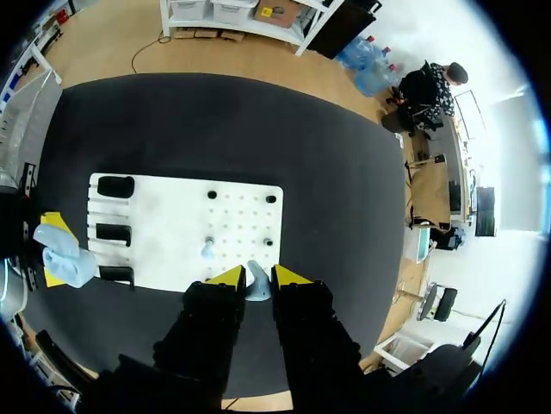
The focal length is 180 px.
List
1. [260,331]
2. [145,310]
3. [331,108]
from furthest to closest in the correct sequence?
[331,108], [260,331], [145,310]

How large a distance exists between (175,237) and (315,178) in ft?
0.75

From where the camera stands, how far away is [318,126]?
0.30 metres

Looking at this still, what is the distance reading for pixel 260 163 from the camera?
0.860 ft

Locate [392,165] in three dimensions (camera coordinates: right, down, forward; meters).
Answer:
(0.313, -0.089, 0.362)

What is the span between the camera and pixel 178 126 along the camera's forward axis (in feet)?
0.75

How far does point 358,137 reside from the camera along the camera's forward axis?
1.072 ft

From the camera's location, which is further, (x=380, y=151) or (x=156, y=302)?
(x=380, y=151)

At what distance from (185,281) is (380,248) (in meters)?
0.39

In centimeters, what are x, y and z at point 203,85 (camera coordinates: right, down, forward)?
(-9.8, -18.5, 23.9)

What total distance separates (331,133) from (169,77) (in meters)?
0.30

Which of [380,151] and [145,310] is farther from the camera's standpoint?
[380,151]

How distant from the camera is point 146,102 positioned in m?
0.21

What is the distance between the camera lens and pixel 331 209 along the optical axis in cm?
29.6

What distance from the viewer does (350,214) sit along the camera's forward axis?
12.18 inches

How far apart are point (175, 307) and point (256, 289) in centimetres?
20.8

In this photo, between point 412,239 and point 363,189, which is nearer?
point 363,189

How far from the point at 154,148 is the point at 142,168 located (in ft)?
0.11

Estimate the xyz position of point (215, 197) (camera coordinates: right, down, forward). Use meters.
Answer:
(-0.062, -0.005, 0.224)

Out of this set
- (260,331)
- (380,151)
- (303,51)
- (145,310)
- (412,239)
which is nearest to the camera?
(145,310)

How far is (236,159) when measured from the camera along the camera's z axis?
25.2 cm

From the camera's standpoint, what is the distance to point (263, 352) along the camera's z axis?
249 mm

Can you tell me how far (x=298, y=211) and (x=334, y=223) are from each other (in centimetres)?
7.5
